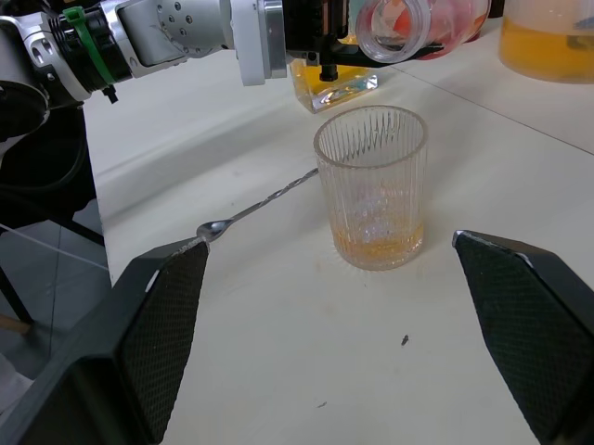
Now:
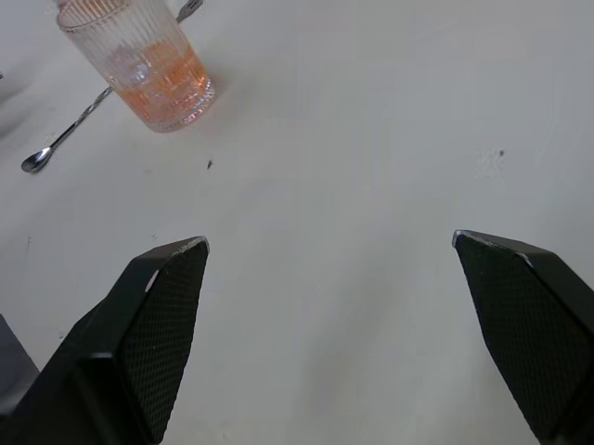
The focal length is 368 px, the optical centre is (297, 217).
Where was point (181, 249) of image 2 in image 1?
on the gripper
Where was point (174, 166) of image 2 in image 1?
[360, 315]
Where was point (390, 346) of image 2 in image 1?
out of view
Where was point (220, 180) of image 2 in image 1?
[417, 367]
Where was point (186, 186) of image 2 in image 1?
[372, 352]
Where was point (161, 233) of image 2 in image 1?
[335, 404]
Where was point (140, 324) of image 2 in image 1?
on the gripper
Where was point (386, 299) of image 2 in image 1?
out of view
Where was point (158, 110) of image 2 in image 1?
[366, 251]
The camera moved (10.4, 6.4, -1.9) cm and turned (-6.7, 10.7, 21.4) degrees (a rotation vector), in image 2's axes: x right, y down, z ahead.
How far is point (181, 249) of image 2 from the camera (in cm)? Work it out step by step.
Same point in image 1: it moves with the camera, so can't triangulate
Depth by eye: about 8.2 cm
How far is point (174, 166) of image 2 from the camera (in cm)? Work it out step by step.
Same point in image 1: (360, 315)
Lens distortion: small
With the camera's turn undone = (360, 315) rotated by (6.7, -10.7, -21.4) degrees = (314, 254)
Disparity in x = 314 - 174 = 140 px
Pixels from centre = 314 - 297 = 17 px
Depth = (focal length * move right - pixels from centre * move ahead) / disparity = (368 * 10.4 - 17 * (-1.9)) / 140 = (3827.2 - (-32.3)) / 140 = 3859.5 / 140 = 27.6 cm
